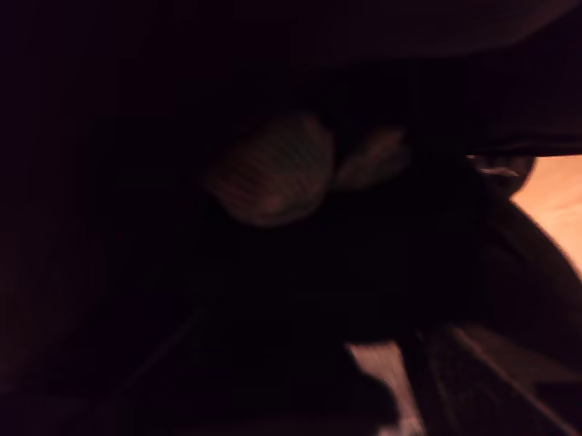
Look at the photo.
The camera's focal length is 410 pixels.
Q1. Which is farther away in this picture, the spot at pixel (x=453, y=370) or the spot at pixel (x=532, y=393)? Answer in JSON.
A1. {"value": "spot at pixel (x=453, y=370)"}

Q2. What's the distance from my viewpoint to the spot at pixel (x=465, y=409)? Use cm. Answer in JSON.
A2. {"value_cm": 10}

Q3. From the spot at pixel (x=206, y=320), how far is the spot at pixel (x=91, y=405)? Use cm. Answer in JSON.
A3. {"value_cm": 5}

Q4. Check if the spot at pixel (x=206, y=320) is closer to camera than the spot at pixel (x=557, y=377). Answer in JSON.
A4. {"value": false}

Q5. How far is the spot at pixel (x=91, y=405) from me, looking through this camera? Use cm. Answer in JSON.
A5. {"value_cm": 8}

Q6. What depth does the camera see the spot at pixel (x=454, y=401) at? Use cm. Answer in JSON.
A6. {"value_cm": 11}

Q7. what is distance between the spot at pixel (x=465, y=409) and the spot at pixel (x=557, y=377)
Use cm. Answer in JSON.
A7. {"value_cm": 3}

